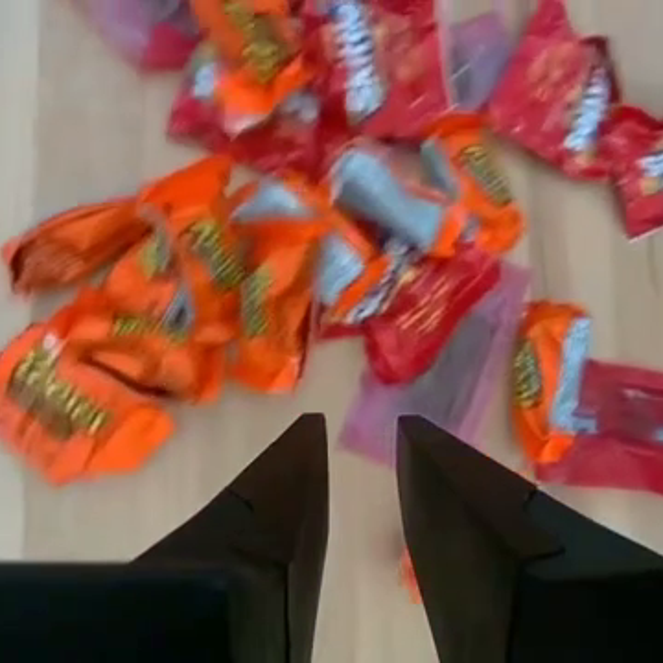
How should the gripper move laterally to back off from the orange packet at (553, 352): to the right or to the left?
A: left B: right
Answer:
A: left
After a forward step of 10 inches, would the gripper's fingertips sit beyond the orange packet?
A: No B: Yes
Answer:
B: Yes
